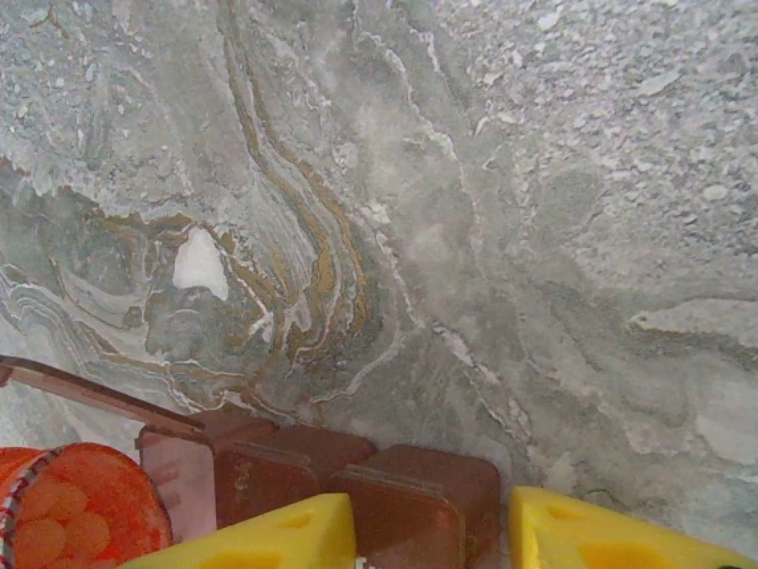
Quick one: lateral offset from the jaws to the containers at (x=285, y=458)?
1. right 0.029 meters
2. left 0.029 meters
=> 2.
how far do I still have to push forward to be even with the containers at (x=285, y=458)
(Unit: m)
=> 0.012 meters
